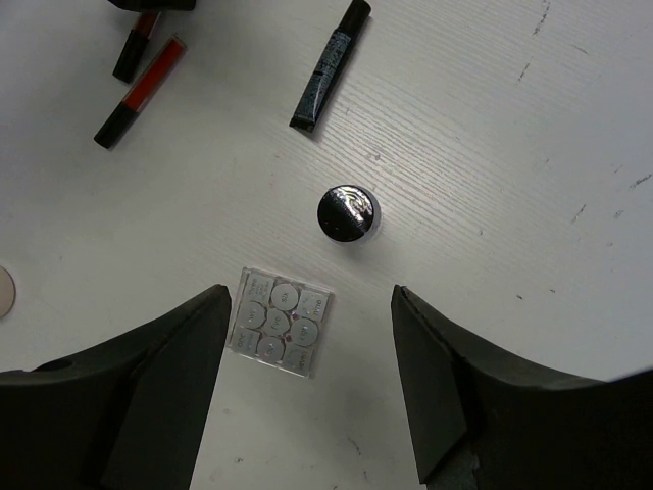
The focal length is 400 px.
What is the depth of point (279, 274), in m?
0.303
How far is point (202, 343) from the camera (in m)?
0.120
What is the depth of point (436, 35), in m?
0.282
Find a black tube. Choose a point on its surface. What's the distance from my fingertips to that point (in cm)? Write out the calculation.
Where the fingertips would meet: pixel (309, 295), depth ≈ 14.9 cm
Black tube: pixel (337, 53), depth ≈ 27.7 cm
Forward = object depth − fingertip depth = 27.7 − 14.9 = 12.8 cm
Right of the fingertips ≈ 1.4 cm
Down from the fingertips ≈ -15.4 cm
Total distance = √(forward² + right² + down²) = √(12.8² + 1.4² + (-15.4)²) = 20.1 cm
